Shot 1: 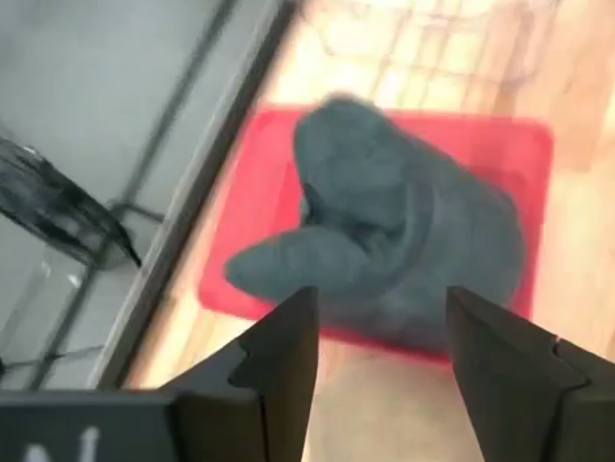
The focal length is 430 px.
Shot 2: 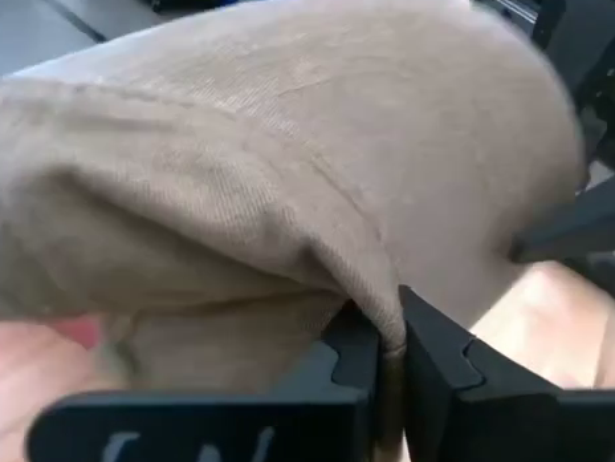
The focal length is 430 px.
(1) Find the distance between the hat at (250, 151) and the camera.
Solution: approx. 0.3 feet
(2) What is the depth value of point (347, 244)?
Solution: approx. 0.3 feet
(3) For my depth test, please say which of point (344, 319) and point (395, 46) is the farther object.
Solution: point (395, 46)
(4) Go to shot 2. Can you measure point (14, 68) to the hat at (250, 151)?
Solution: approx. 7.7 feet
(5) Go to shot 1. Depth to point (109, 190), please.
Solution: approx. 5.9 feet
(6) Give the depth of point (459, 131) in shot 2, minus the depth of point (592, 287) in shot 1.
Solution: -0.7 feet
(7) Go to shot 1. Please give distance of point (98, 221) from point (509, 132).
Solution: approx. 4.2 feet
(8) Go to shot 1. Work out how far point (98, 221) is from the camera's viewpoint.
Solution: approx. 4.4 feet
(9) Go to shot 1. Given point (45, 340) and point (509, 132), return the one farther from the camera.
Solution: point (45, 340)
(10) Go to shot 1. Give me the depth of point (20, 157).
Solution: approx. 3.9 feet
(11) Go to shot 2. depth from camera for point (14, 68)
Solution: approx. 6.4 feet
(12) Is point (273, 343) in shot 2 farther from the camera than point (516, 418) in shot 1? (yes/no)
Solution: yes
